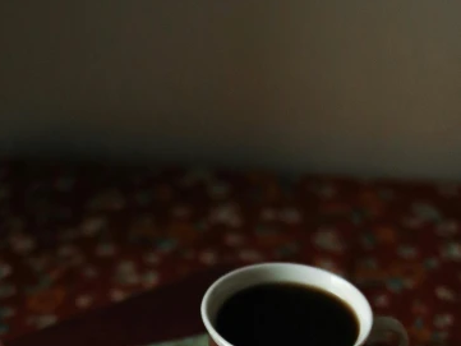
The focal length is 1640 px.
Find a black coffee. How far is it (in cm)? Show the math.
Location: (287, 322)
Opposite edges: (217, 317), (358, 328)
Size in the image = √((358 - 217)² + (328 - 317)²) = 141 px
True size ≈ 6.7 cm
Depth = focal length · true size / size in the image = 1640 · 6.7 / 141 = 77.9 cm
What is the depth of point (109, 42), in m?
1.033
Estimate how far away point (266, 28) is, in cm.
101.2
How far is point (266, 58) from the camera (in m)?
1.026
